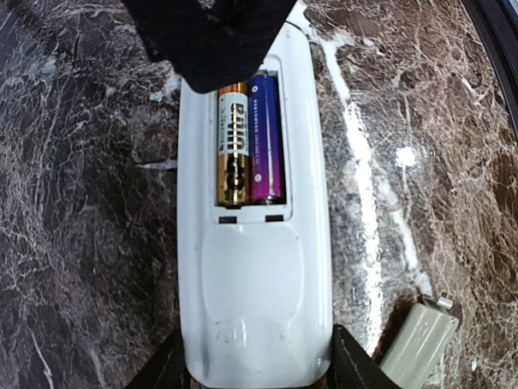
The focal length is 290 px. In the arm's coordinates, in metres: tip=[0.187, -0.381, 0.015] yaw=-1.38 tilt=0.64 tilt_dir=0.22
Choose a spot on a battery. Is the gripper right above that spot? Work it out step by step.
Battery: at (234, 135)
Spot straight below the gripper: (259, 342)
Offset right in the picture ≈ -0.006 m
Offset up in the picture ≈ 0.067 m
Picture right, in the arm's axes = (cos(yaw), sin(yaw)) = (cos(-1.38), sin(-1.38)) = (0.190, -0.982)
Picture up, in the arm's axes = (-sin(yaw), cos(yaw)) = (0.982, 0.190)
Move = offset right · picture right + offset up · picture up = -0.006 · (0.190, -0.982) + 0.067 · (0.982, 0.190) = (0.065, 0.019) m
New position = tip + move = (0.187, -0.381) + (0.065, 0.019) = (0.252, -0.362) m
Distance to move = √(0.065² + 0.019²) = 0.068 m
Lined up (within 0.02 m)? 0.068 ≥ 0.02, so no
